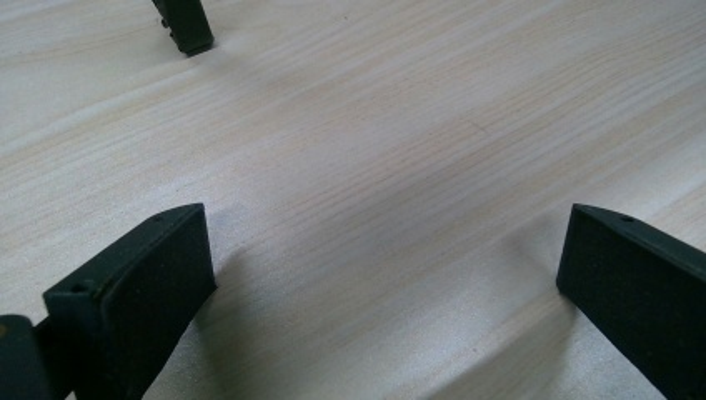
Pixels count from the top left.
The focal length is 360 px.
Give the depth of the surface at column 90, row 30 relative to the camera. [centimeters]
14.0 centimeters

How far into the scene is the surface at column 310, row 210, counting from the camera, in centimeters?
10.8 centimeters

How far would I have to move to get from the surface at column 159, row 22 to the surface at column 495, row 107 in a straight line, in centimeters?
13.3 centimeters

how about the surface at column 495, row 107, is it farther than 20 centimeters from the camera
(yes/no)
no

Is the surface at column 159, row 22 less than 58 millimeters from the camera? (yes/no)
no

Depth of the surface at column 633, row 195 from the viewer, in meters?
0.110 meters

